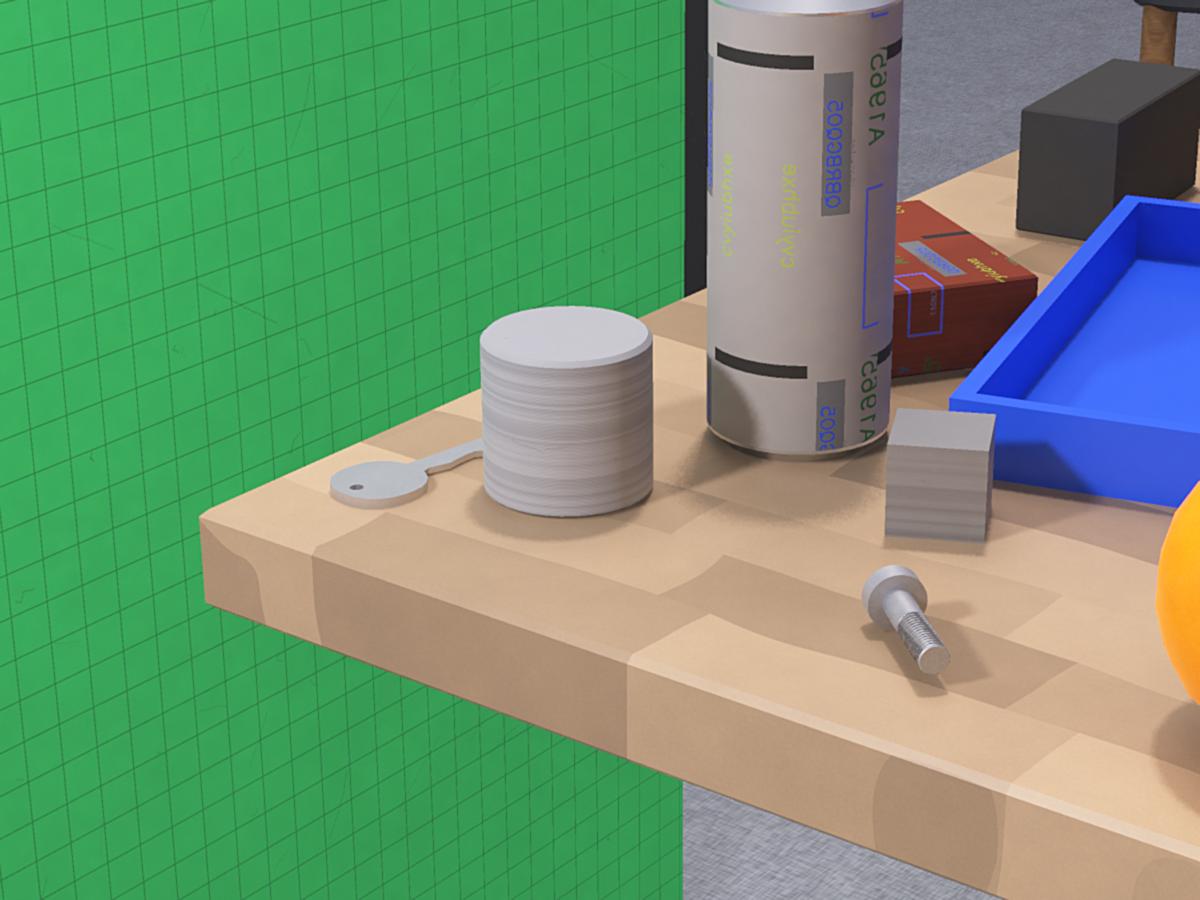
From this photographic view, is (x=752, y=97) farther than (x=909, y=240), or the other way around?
(x=909, y=240)

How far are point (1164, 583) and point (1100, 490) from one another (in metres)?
0.15

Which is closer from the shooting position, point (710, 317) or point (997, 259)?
point (710, 317)

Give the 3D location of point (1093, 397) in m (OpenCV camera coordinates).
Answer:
(0.147, -0.016, 0.792)

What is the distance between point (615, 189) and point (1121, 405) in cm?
68.0

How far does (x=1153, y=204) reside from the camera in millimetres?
905

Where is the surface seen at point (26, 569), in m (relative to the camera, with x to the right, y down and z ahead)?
(-0.250, 0.052, 1.159)

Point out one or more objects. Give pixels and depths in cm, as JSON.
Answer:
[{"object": "block", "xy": [939, 475], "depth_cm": 69.8}, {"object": "cylinder", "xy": [567, 411], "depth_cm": 70.7}]

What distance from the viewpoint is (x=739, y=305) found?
0.74 metres

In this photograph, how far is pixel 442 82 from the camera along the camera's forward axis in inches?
51.33

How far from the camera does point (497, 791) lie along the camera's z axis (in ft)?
4.85

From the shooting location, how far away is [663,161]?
1.47 metres

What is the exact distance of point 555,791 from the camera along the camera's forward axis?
1.52m

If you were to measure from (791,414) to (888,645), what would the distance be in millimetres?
115

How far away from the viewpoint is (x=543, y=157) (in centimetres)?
138.1

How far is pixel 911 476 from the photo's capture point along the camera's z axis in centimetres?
70.0

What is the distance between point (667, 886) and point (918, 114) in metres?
2.00

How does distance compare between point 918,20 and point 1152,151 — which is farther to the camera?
point 918,20
